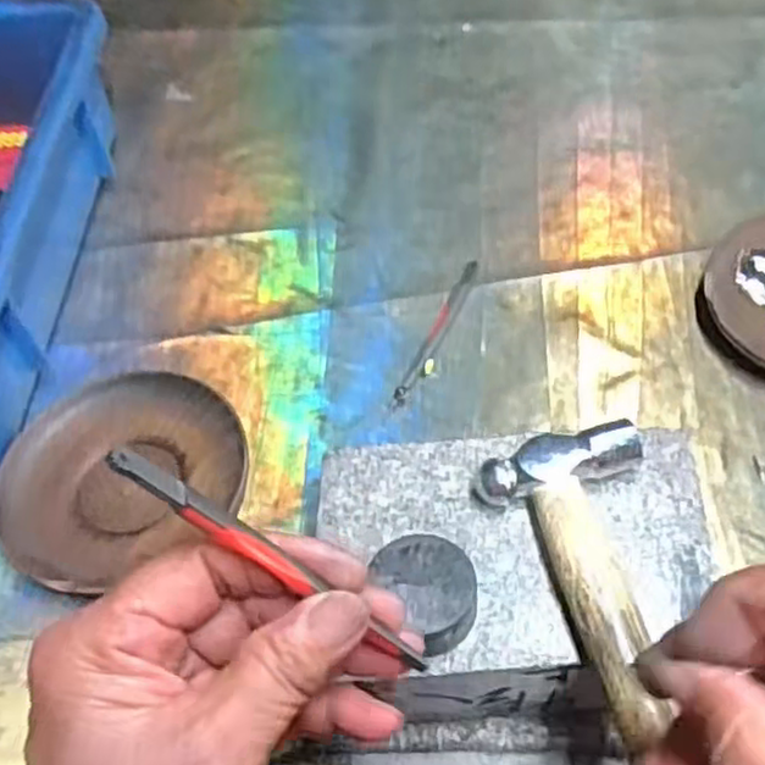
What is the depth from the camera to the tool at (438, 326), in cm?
43.6
